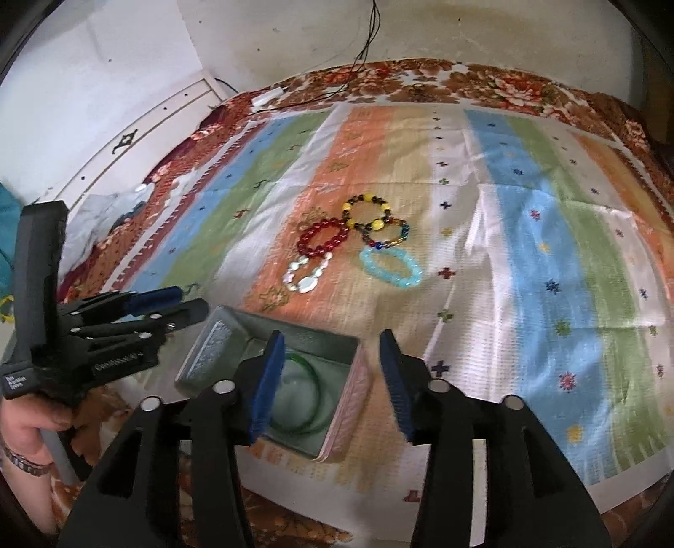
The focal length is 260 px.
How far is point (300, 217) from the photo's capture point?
1.262 ft

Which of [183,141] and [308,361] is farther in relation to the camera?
[183,141]

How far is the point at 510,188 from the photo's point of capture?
31.8 centimetres

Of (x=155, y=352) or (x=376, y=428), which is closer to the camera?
(x=155, y=352)

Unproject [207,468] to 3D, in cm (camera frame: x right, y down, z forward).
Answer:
(-3.0, 4.5, 4.3)

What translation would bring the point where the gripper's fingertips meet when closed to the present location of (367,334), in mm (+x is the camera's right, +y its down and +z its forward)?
(30, 20, 117)

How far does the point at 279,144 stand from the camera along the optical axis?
583 millimetres

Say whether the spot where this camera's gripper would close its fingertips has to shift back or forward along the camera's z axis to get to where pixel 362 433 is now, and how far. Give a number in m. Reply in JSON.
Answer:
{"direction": "forward", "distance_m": 0.054}

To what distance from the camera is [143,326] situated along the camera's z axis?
0.12 m

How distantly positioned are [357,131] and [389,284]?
428 millimetres

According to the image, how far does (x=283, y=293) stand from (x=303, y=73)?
108.7cm

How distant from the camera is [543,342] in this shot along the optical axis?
0.622 feet

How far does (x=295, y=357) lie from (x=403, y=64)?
41.34 inches

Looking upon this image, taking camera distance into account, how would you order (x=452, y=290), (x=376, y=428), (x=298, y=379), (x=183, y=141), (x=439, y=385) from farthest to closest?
(x=183, y=141), (x=452, y=290), (x=298, y=379), (x=376, y=428), (x=439, y=385)

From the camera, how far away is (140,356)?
105 millimetres

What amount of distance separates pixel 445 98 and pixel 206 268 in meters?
0.78

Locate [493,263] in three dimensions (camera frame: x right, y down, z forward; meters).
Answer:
(0.181, -0.014, 0.258)

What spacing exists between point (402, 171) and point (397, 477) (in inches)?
16.33

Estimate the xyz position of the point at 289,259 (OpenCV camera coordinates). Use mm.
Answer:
(-61, -22, 335)

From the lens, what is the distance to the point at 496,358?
19.6 centimetres

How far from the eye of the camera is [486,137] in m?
0.43

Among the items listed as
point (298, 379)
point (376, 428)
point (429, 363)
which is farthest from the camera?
point (298, 379)

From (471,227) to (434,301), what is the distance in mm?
123

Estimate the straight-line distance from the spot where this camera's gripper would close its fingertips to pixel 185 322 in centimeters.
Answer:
11.1

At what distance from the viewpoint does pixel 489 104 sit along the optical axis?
0.55 meters

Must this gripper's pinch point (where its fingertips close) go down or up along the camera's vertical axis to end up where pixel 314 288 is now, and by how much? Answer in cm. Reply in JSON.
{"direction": "up", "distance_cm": 2.2}
